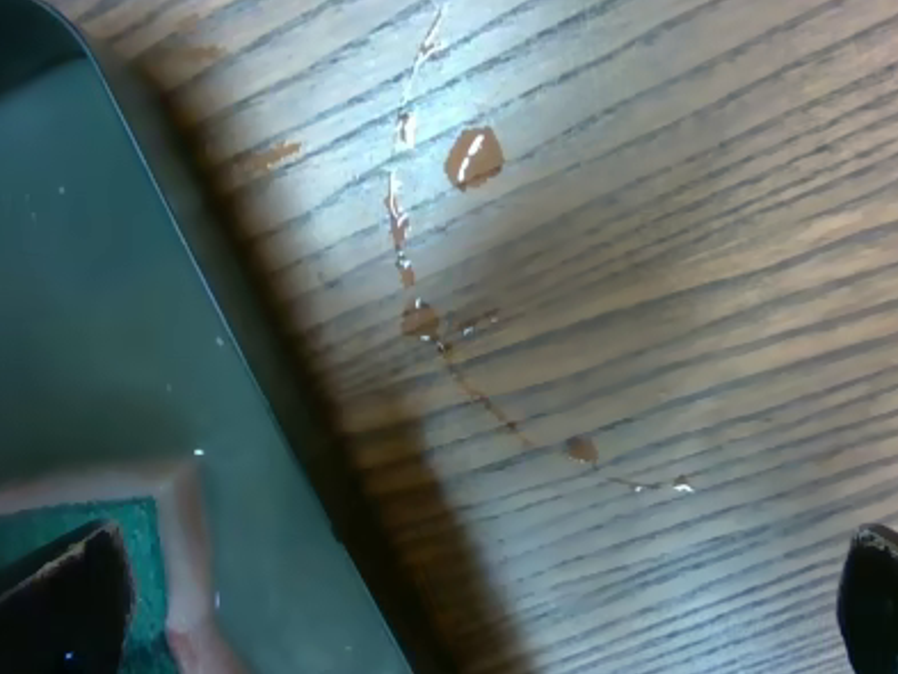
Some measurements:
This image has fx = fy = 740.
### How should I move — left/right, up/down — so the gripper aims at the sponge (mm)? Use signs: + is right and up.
(-79, -99)

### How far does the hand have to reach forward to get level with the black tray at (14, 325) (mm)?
94

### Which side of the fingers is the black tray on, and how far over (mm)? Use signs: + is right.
-120

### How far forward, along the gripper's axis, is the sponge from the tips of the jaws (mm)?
62

